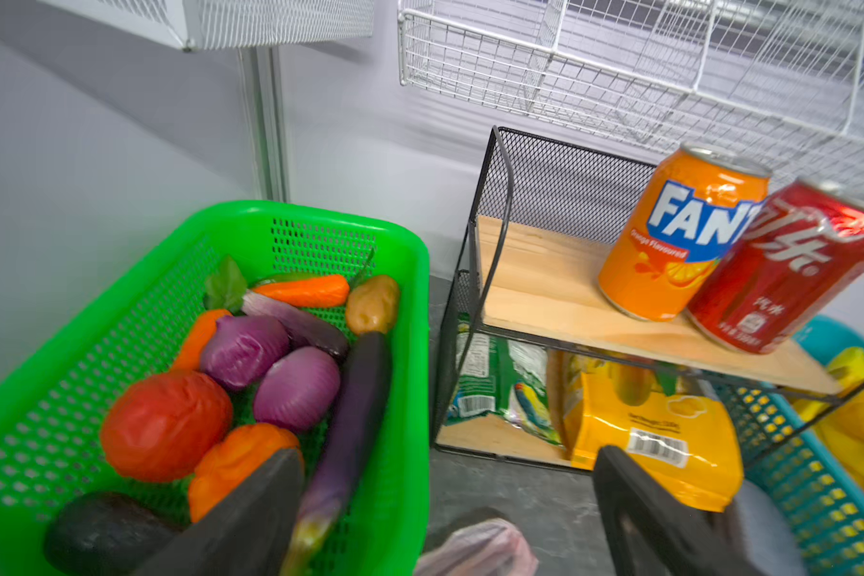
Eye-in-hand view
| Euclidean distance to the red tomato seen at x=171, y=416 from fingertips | 230 millimeters |
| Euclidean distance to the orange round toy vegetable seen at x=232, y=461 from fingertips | 201 millimeters |
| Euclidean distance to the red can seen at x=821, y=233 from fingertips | 269 millimeters |
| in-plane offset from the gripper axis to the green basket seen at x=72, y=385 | 253 millimeters to the left, 71 millimeters down |
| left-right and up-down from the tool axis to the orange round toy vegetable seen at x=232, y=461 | 141 millimeters to the left, 113 millimeters down |
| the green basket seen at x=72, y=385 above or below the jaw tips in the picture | above |
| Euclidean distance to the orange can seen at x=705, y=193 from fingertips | 218 millimeters |
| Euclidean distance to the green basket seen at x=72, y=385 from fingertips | 285 millimeters |
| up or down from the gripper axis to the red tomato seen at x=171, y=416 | down |
